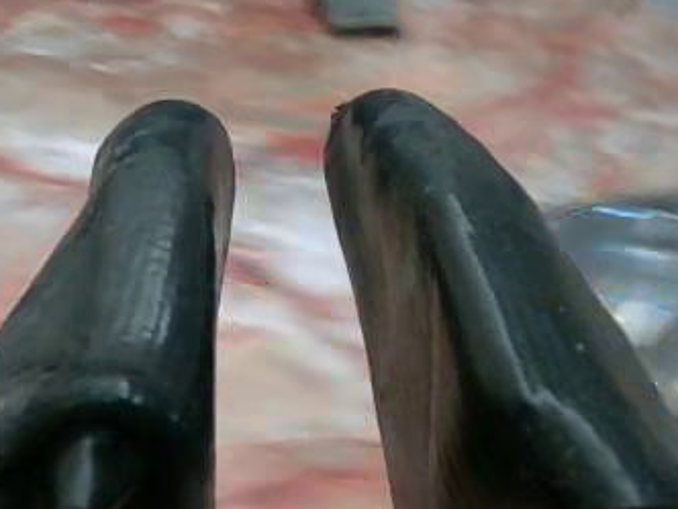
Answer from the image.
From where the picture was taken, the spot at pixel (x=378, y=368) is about 8.7 cm away.
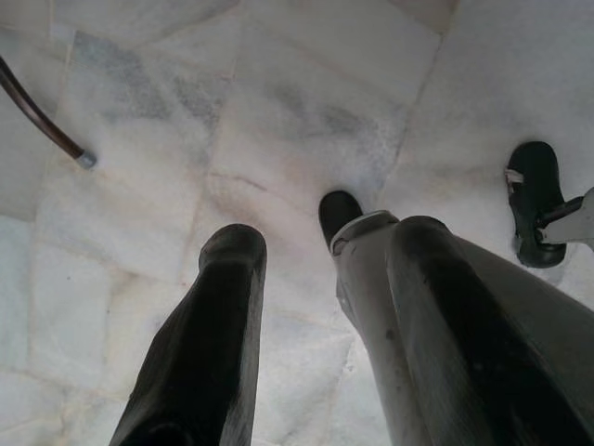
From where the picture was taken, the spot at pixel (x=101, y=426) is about 67.1 cm away.
